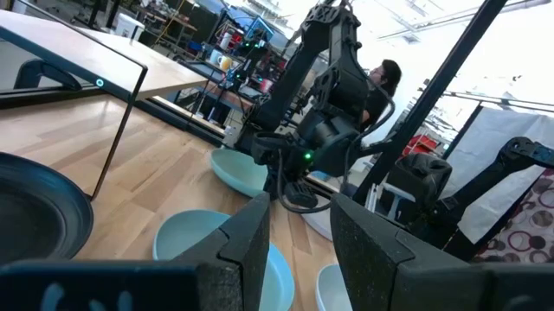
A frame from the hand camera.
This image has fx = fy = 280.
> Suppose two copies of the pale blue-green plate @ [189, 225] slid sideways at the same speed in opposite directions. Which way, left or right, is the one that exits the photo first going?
left
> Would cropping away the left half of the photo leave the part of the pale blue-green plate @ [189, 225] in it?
no
